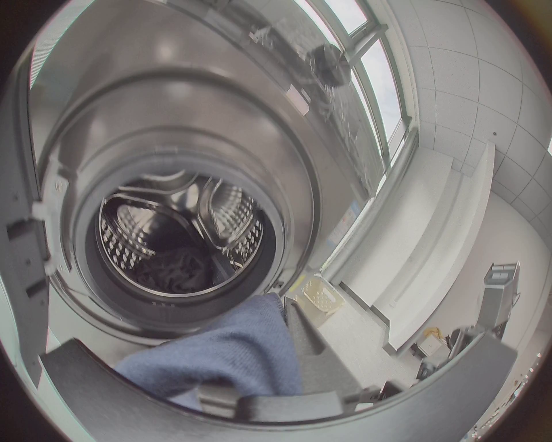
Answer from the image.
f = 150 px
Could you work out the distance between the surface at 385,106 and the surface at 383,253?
Around 1.98 metres.
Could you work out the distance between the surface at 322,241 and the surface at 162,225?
Around 0.44 metres.
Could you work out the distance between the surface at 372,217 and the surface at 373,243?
Around 0.46 metres.
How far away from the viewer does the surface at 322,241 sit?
0.31 metres, roughly.
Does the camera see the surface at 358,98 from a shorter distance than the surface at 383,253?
yes
